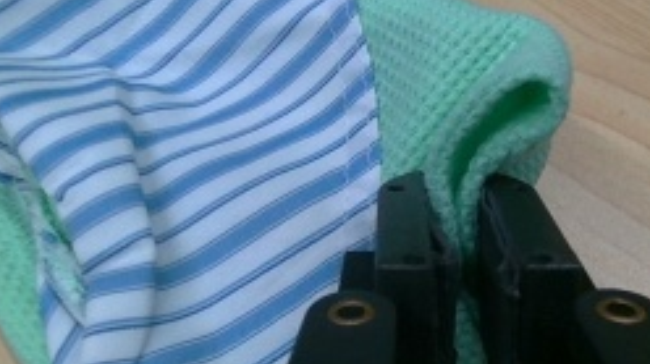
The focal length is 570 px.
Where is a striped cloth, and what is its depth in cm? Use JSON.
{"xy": [145, 77], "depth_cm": 13.8}
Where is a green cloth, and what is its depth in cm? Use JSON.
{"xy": [470, 58], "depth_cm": 9.6}
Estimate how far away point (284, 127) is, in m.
0.127
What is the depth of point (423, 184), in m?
0.097
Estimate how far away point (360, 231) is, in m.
0.106
